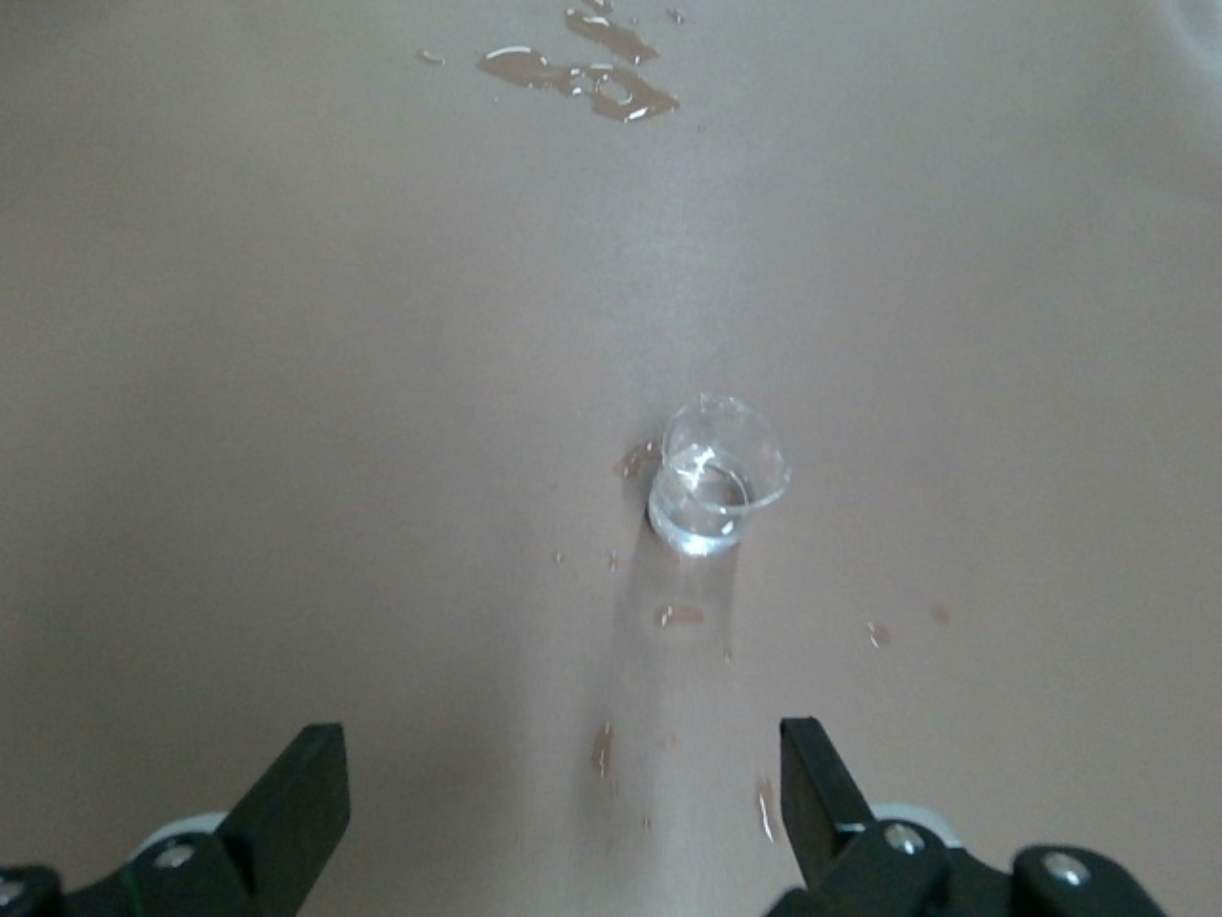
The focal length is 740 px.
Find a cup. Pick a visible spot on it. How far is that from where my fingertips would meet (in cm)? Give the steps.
Where the fingertips would meet: pixel (566, 730), depth ≈ 16.4 cm
Cup: pixel (722, 469), depth ≈ 34.0 cm
Forward = object depth - fingertip depth = 34.0 - 16.4 = 17.6 cm
Right of the fingertips ≈ 6.0 cm
Down from the fingertips ≈ -5.6 cm
Total distance = sqrt(forward^2 + right^2 + down^2) = sqrt(17.6^2 + 6.0^2 + (-5.6)^2) = 19.4 cm
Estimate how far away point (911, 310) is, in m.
0.397
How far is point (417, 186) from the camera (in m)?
0.401
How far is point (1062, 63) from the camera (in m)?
0.517
